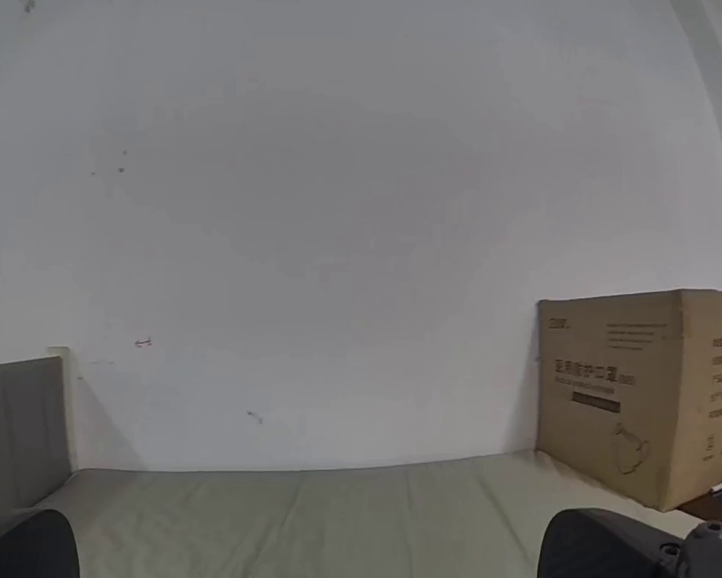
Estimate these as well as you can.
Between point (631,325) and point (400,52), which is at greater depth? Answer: Point (400,52)
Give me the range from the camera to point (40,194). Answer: 107.3 cm
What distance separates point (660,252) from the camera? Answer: 144.6 cm
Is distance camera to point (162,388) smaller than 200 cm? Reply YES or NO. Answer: YES
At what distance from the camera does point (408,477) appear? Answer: 107.3 cm
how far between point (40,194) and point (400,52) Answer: 132.0 cm
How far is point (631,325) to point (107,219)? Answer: 149.5 cm
